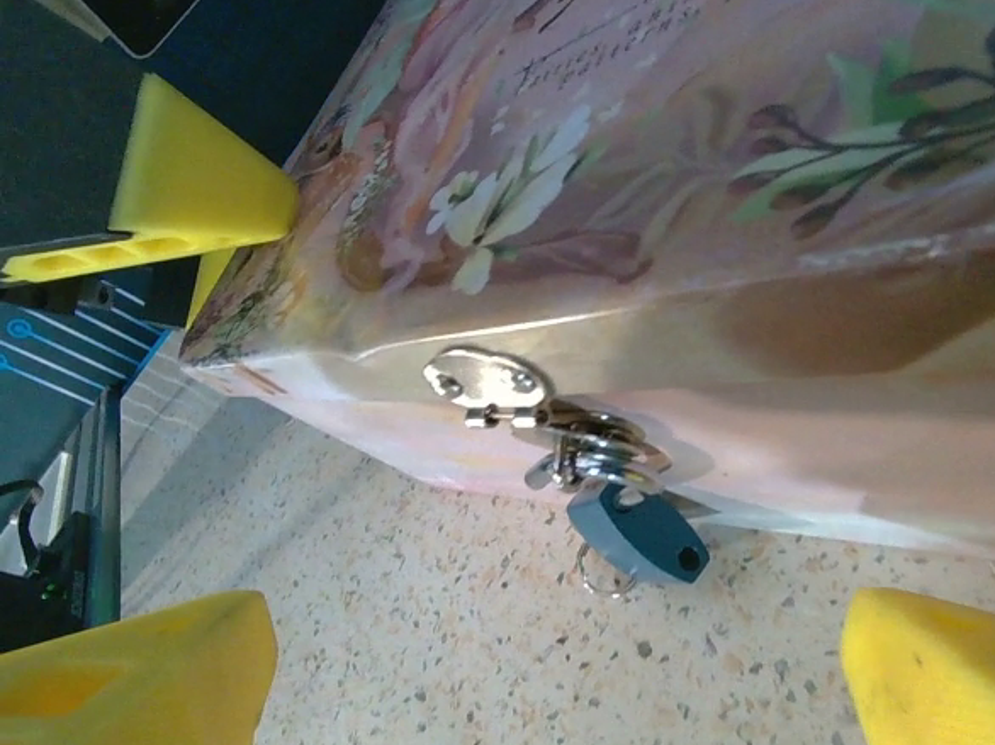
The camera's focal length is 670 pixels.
How does the padlock compare with the pink illustrated box at (713, 167) in distance from the camera? Answer closer or farther. Answer: farther
Is the pink illustrated box at (713, 167) situated to the left of the gripper? True or false? Answer: false
If only the padlock can move, must it move right to line up with the gripper? True or false? Answer: false
To get to the pink illustrated box at (713, 167), does the padlock need to travel up or down in the frame? Answer: up
